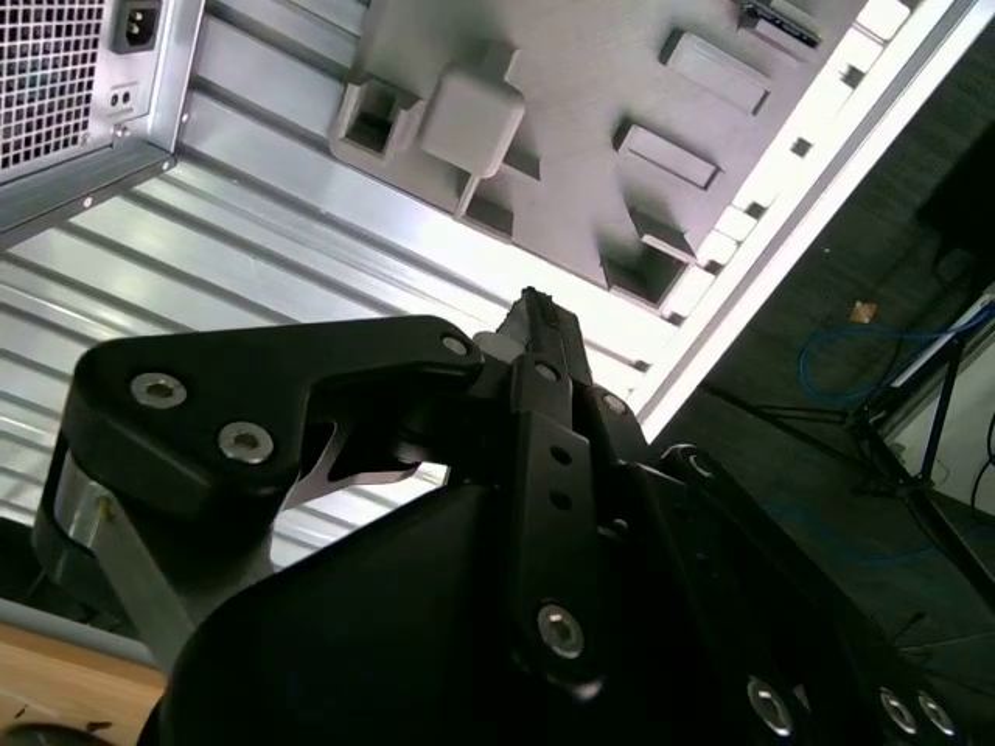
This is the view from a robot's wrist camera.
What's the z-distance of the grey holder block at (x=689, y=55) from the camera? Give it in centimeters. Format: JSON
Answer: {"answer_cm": 29.8}
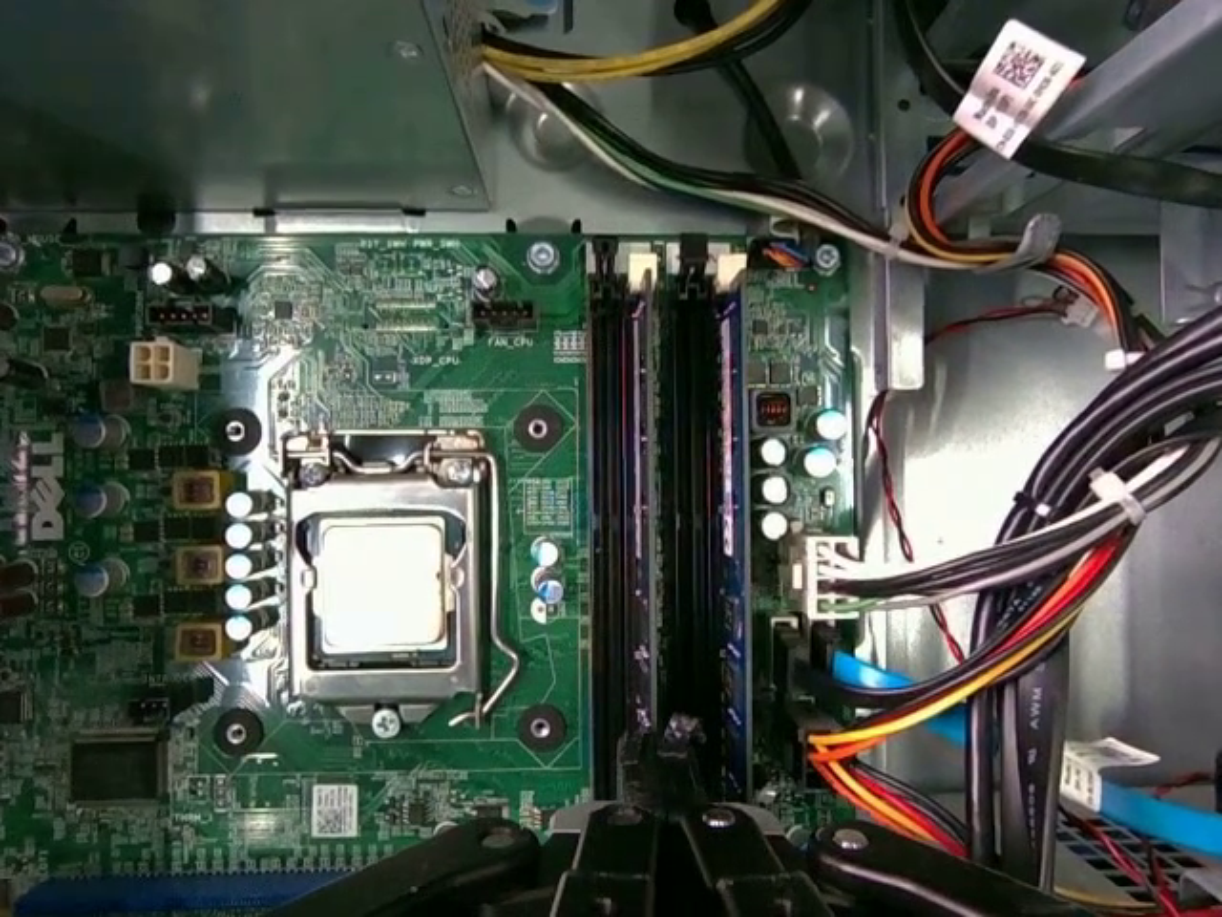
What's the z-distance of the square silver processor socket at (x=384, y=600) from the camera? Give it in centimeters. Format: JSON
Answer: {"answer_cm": 18.4}
